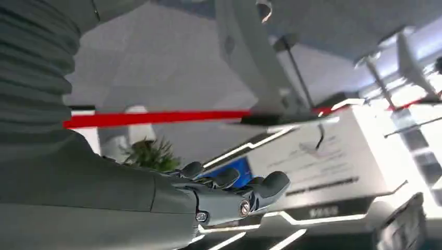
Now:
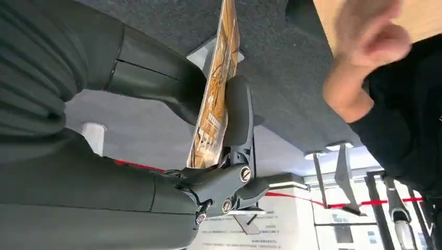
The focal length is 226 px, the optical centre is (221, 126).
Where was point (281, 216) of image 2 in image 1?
[345, 138]
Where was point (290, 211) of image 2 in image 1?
[353, 131]
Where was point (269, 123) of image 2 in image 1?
[306, 37]
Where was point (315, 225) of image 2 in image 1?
[385, 136]
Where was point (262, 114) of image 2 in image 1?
[295, 30]
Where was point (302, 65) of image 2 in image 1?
out of view
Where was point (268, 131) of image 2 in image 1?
[306, 49]
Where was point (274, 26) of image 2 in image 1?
out of view
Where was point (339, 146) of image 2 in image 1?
[396, 37]
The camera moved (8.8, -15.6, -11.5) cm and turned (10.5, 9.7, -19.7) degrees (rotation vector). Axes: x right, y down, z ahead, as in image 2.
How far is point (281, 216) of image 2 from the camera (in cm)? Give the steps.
In image 1: (345, 138)
Lens distortion: small
With the camera's turn undone = (345, 138) rotated by (-10.5, -9.7, 19.7) degrees = (286, 211)
Parallax in x = 286 - 281 = 5 px, too small to triangulate
Depth ≈ 487.2 cm
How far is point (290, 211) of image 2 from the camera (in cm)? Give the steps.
In image 1: (353, 131)
Lens distortion: small
With the camera's turn undone = (353, 131) rotated by (-10.5, -9.7, 19.7) degrees = (295, 207)
Parallax in x = 295 - 290 = 5 px, too small to triangulate
Depth ≈ 482.2 cm
